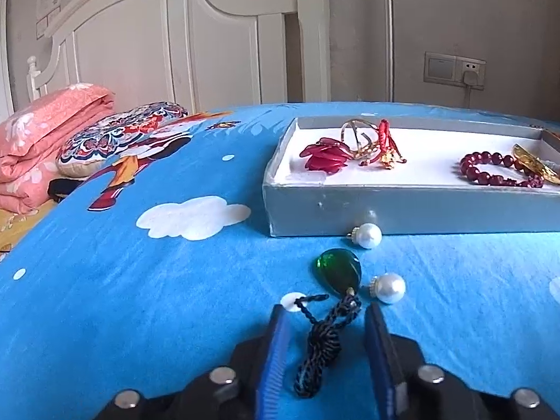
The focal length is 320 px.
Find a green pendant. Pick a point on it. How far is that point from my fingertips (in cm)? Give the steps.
Where the fingertips would meet: at (326, 320), depth ~ 13.1 cm
Green pendant: at (338, 265), depth ~ 15.8 cm
Forward = object depth - fingertip depth = 15.8 - 13.1 = 2.7 cm
Right of the fingertips ~ 0.6 cm
Down from the fingertips ~ -2.0 cm
Total distance = sqrt(forward**2 + right**2 + down**2) = sqrt(2.7**2 + 0.6**2 + (-2.0)**2) = 3.4 cm
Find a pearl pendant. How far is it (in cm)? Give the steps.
Position in the image: (387, 287)
Edges: (373, 279), (403, 295)
Size in the image = sqrt((403 - 373)**2 + (295 - 279)**2) = 34 px
Actual size ~ 1.5 cm
Depth = focal length * actual size / size in the image = 320 * 1.5 / 34 = 14.1 cm
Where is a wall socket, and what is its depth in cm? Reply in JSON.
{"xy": [446, 69], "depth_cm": 76.4}
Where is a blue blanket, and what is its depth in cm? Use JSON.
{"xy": [105, 301], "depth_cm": 14.2}
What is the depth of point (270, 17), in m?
0.736
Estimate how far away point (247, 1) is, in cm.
71.6
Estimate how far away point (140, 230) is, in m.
0.203
